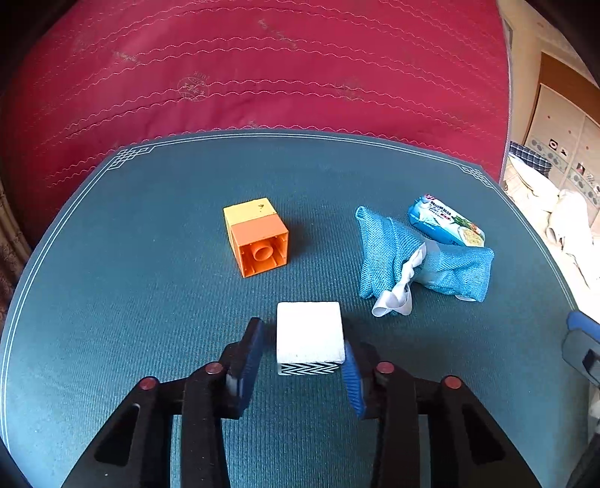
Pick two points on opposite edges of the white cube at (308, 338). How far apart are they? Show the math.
Physical span: about 3.0 cm
Edge pixels: (276, 338), (344, 338)
Span in pixels = 344 - 276 = 68 px
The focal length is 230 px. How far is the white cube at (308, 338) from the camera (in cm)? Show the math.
Distance from the camera = focal length * physical span / span in pixels = 230 * 3.0 / 68 = 10.1 cm
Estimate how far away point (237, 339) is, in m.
0.124
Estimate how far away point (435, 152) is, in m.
0.372
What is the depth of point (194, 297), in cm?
13.8
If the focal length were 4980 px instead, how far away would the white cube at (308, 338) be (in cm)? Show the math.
Distance from the camera = focal length * physical span / span in pixels = 4980 * 3.0 / 68 = 219.7 cm
